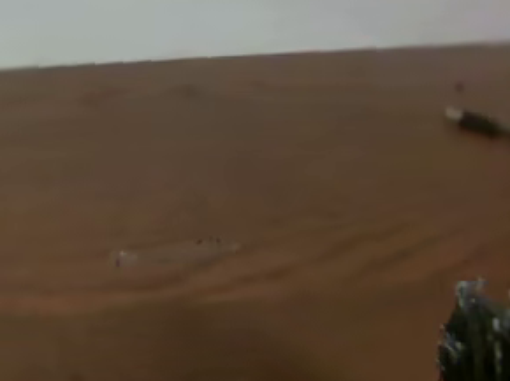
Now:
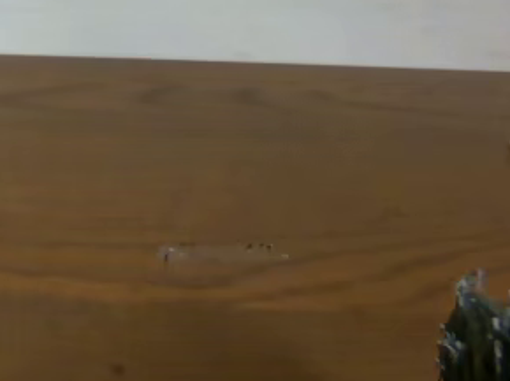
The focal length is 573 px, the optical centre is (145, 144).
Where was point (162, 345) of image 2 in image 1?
[119, 348]
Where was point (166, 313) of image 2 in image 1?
[121, 316]
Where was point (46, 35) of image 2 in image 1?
out of view
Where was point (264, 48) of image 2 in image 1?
[206, 44]
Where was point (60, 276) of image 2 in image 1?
[13, 292]
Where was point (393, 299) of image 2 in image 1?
[341, 277]
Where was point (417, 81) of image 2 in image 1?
[356, 63]
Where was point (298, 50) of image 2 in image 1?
[238, 43]
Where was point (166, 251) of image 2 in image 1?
[118, 255]
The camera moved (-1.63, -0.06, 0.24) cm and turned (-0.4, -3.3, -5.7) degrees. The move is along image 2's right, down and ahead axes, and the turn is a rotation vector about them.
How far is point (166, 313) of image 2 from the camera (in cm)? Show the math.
In image 1: (121, 316)
Lens distortion: small
Corrected for the turn = (121, 316) rotated by (0.4, 3.3, 5.7) degrees = (137, 310)
Shift in x = 137 - 166 = -29 px
Pixels from centre = 137 - 145 = -8 px
Depth = (focal length * move right - pixels from centre * move ahead) / shift = (573 * (-1.63) - (-8) * 0.24) / (-29) = (-933.99 - (-1.92)) / (-29) = -932.07 / (-29) = 32.1 cm
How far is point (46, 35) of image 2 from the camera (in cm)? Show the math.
In image 1: out of view, so can't triangulate
Depth ~ 60.9 cm
